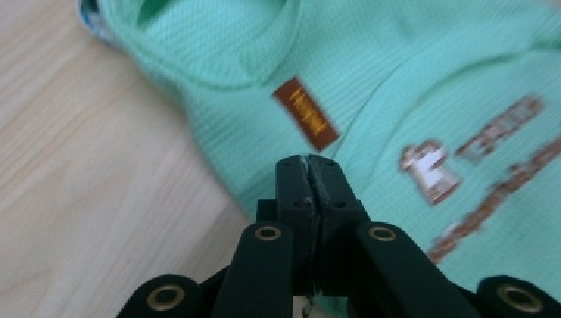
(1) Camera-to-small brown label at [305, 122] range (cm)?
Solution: 10.4 cm
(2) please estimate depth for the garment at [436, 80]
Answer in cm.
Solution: 11.7 cm
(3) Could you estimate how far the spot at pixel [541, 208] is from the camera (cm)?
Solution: 11.3 cm
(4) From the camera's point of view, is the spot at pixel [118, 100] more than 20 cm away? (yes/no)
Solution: no
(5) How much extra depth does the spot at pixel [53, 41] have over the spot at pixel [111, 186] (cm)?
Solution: 2.1 cm
